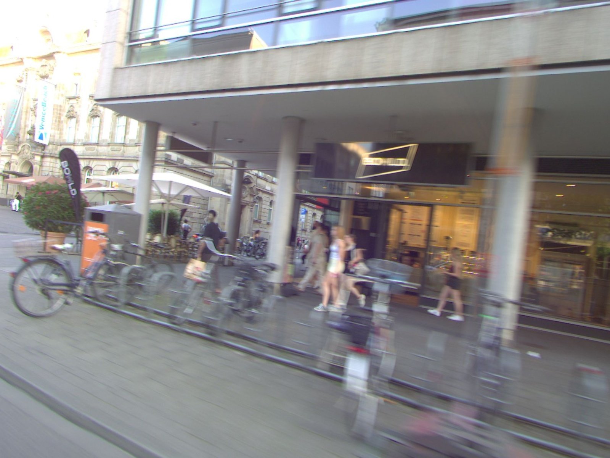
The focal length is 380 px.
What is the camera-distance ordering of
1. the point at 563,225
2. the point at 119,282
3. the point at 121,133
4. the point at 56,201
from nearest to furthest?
1. the point at 119,282
2. the point at 56,201
3. the point at 563,225
4. the point at 121,133

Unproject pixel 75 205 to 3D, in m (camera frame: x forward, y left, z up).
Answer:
(11.30, 7.07, 0.69)

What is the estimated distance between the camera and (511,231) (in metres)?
6.27

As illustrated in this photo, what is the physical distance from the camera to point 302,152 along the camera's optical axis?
8.15 m

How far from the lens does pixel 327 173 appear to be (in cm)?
768

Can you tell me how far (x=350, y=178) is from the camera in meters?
7.45

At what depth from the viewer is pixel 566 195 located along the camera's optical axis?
1092 cm

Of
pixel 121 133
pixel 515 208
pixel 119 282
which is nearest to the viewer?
pixel 119 282

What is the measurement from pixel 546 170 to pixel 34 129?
47.6 meters

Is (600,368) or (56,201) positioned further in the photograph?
(56,201)

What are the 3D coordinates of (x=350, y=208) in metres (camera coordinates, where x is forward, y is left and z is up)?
(12.02, -1.45, 0.62)

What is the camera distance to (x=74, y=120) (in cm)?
3855

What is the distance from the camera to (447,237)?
13.7 metres

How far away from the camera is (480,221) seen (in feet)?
43.7

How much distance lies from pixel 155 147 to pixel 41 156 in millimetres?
37297

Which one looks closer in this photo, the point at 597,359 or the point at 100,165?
the point at 597,359

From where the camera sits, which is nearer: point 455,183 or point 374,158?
point 455,183

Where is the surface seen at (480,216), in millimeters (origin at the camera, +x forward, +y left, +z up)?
(13341, -6085, 400)

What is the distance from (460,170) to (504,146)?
455 cm

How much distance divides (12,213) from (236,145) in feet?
92.3

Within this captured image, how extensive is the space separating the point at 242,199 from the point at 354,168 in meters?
7.33

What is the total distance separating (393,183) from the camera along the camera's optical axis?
23.2 ft

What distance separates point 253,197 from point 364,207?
26.9m
